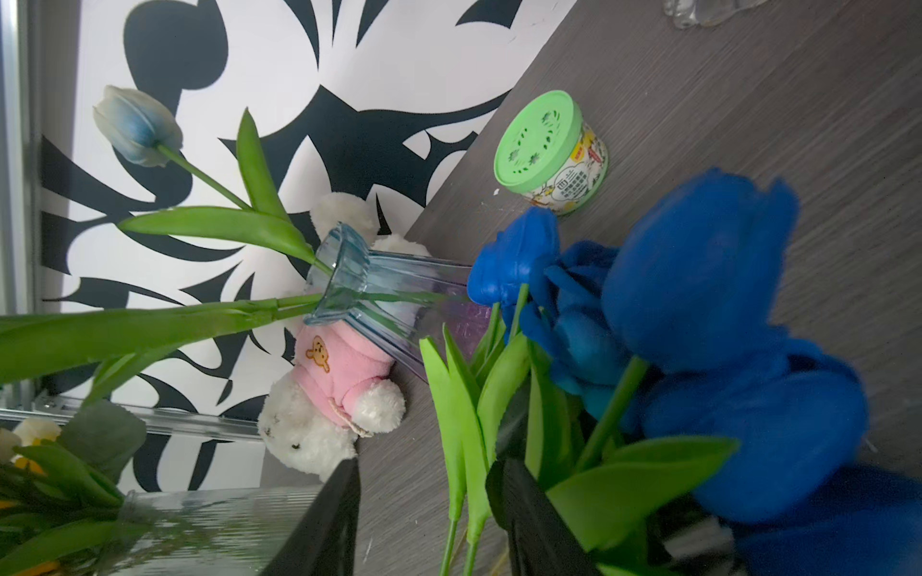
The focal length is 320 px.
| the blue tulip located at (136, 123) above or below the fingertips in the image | above |
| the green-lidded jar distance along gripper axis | 15.8 cm |
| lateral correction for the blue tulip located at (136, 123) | left: 18.0 cm |
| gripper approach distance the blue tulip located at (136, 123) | 14.2 cm |
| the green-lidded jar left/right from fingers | right: 6.7 cm |
